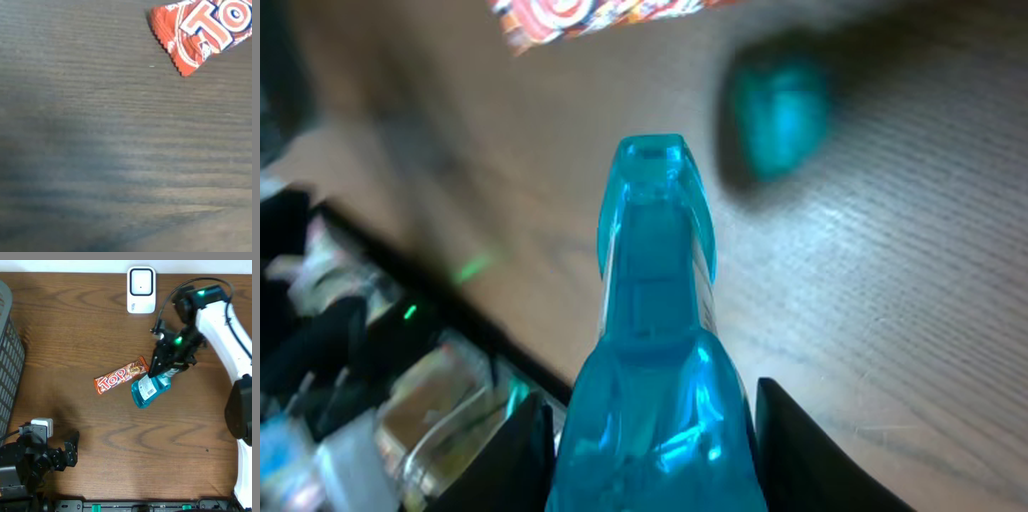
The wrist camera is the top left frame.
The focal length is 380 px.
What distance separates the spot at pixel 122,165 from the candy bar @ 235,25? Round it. 13cm
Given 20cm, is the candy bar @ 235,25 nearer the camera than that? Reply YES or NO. NO
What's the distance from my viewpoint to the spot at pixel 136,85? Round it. 24cm
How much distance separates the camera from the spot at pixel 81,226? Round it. 19cm
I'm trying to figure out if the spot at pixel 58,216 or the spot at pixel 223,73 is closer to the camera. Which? the spot at pixel 58,216
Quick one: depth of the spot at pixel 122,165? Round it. 21cm
